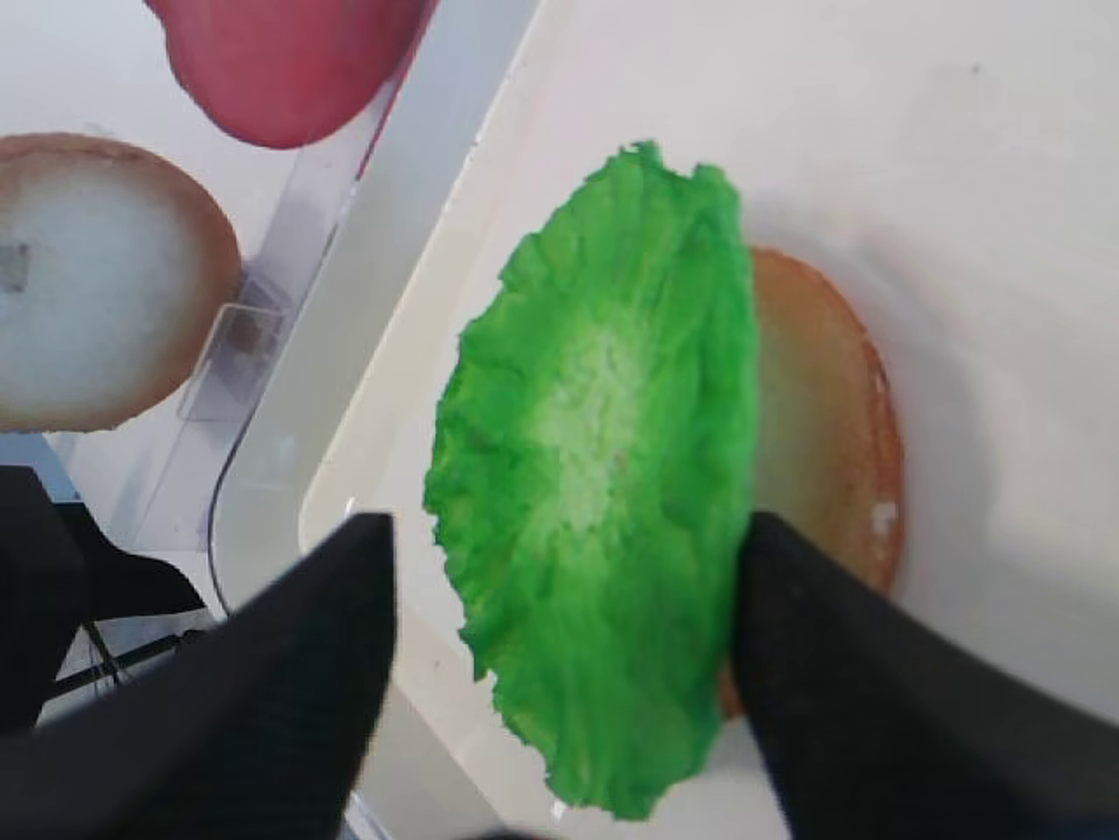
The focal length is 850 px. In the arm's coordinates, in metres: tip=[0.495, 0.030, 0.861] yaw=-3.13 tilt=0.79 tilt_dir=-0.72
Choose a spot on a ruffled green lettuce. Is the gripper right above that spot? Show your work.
Ruffled green lettuce: at (604, 455)
Where the gripper would land: (596, 564)
Gap right in the image ≈ 0.001 m
Gap up in the image ≈ 0.016 m
Image right, in the arm's axes = (cos(yaw), sin(yaw)) = (cos(-3.13), sin(-3.13)) = (-1.000, -0.012)
Image up, in the arm's axes = (-sin(yaw), cos(yaw)) = (0.012, -1.000)
Move = gap right · image right + gap up · image up = 0.001 · (-1.000, -0.012) + 0.016 · (0.012, -1.000) = (-0.001, -0.016) m
Goal = tip + move = (0.495, 0.030) + (-0.001, -0.016) = (0.494, 0.014) m
Distance to move = √((-0.001)² + (-0.016)²) = 0.016 m
Lined up (within 0.02 m)? 0.016 < 0.02, so yes
